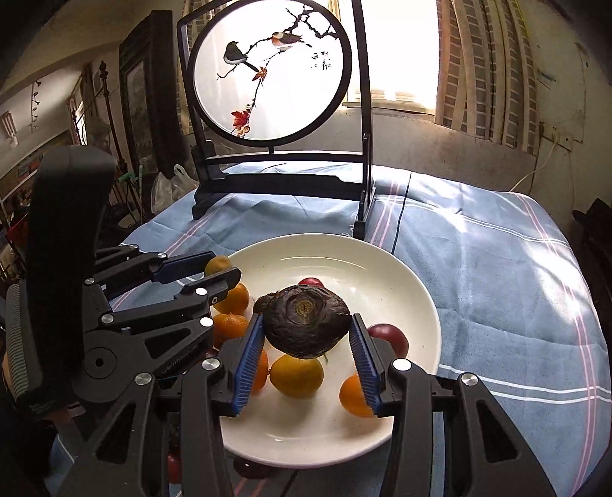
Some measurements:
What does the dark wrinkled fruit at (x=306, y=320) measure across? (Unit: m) About 0.041 metres across.
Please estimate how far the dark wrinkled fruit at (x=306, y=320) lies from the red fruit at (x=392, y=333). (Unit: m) Around 0.092 metres, point to point.
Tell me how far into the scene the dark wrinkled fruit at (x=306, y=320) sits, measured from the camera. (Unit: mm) It's about 114 millimetres away.
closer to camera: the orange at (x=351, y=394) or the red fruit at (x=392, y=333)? Looks like the orange.
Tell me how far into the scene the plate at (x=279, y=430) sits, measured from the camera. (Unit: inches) That's 5.9 inches.
